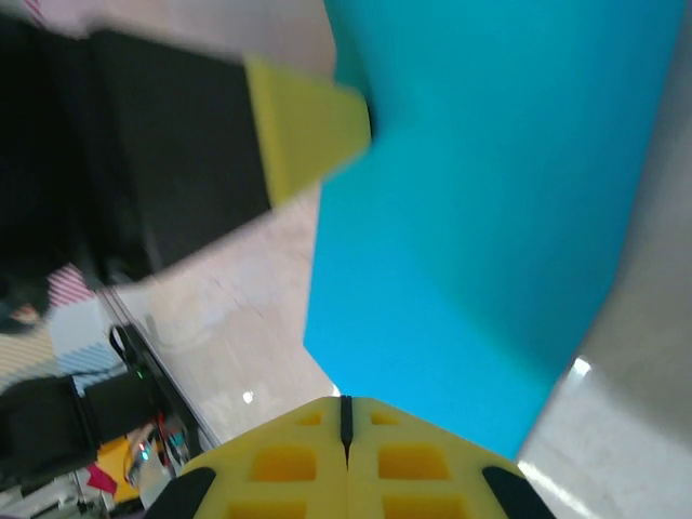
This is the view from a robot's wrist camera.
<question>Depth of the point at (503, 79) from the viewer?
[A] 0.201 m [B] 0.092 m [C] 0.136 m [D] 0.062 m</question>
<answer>B</answer>
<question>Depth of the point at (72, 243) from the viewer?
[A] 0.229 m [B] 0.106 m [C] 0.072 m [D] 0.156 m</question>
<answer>B</answer>
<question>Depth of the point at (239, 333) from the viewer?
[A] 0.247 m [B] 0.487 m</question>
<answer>A</answer>
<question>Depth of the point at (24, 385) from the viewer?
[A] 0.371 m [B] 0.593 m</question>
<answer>A</answer>
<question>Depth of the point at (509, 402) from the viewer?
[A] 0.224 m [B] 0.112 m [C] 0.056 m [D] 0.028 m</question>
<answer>B</answer>
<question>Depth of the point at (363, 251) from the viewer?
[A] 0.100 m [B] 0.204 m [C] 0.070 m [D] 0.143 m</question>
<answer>D</answer>
